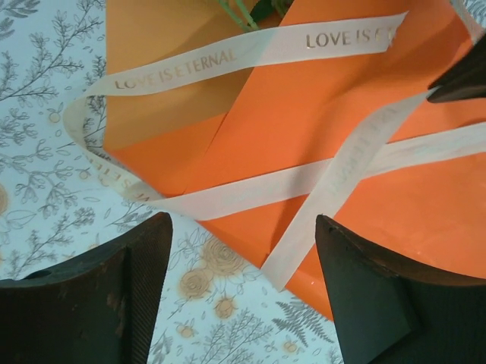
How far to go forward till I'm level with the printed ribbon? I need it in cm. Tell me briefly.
8.2 cm.
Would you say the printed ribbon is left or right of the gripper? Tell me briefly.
Confirmed: right.
